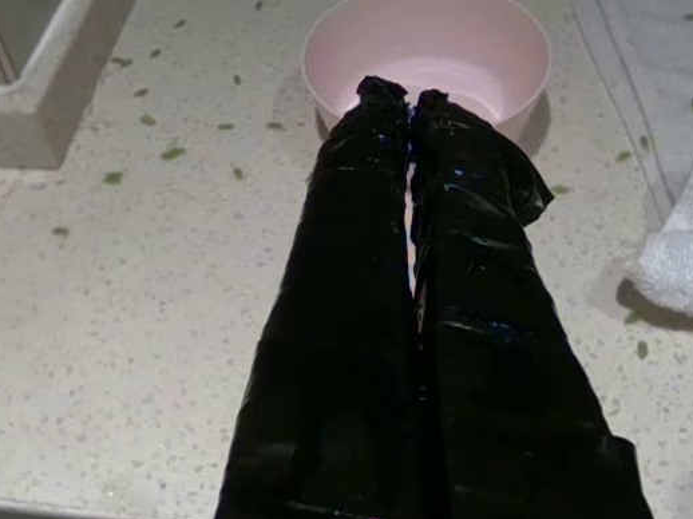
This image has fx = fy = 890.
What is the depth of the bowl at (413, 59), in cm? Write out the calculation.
Real size ≈ 11.9 cm
Endpoints: (302, 50), (550, 71)
Size in pixels = √((550 − 302)² + (71 − 50)²) = 249 px
Distance = focal length × real size ÷ size in pixels = 890 × 11.9 ÷ 249 = 42.5 cm
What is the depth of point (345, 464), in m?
0.078
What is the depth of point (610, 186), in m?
0.408
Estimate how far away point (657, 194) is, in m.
0.402
